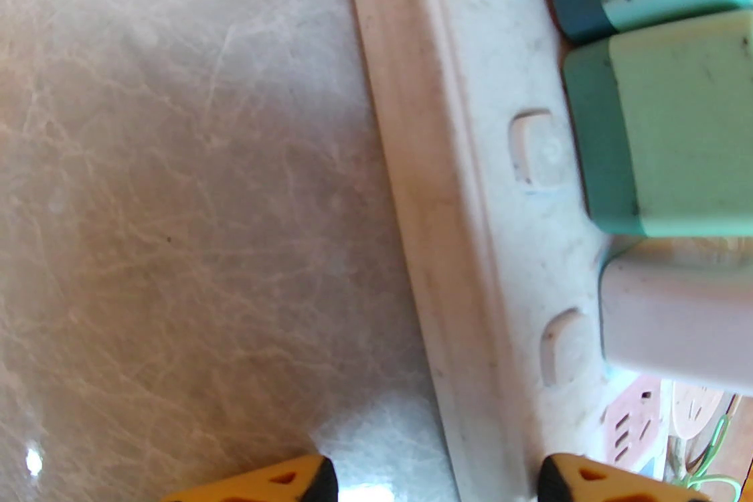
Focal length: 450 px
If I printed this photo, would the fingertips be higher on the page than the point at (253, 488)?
yes
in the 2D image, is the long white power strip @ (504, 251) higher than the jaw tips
yes
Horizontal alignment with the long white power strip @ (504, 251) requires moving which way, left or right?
right
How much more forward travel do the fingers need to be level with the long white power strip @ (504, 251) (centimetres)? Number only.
0.7
